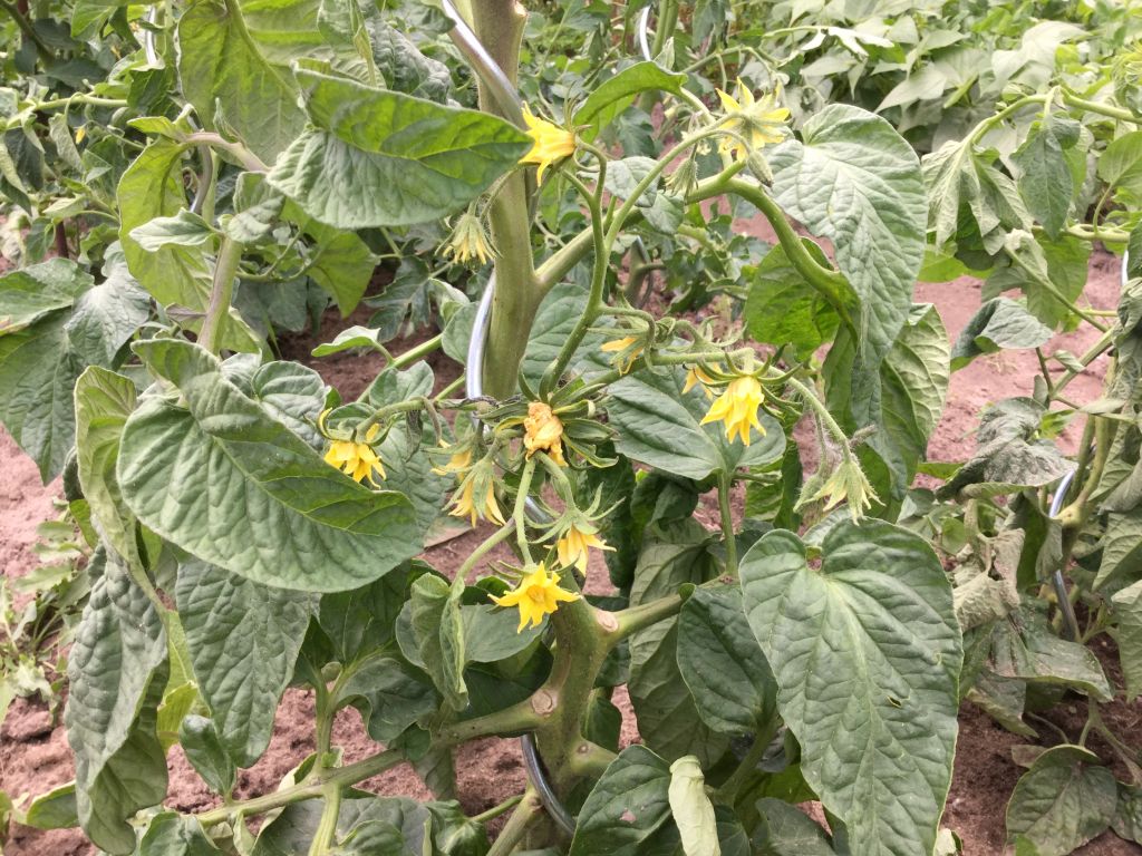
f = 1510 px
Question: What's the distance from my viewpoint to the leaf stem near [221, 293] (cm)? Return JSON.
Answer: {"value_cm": 85.0}

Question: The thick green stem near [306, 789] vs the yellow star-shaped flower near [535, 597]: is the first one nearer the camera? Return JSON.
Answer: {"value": false}

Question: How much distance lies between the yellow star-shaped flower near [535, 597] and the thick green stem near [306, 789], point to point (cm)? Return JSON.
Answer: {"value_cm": 22.9}

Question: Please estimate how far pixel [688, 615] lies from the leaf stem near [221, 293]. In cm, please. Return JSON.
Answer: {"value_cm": 33.1}

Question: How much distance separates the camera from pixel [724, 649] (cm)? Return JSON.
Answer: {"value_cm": 90.2}

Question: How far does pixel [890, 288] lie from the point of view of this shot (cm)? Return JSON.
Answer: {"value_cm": 79.2}

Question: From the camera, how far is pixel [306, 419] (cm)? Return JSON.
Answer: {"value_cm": 79.2}

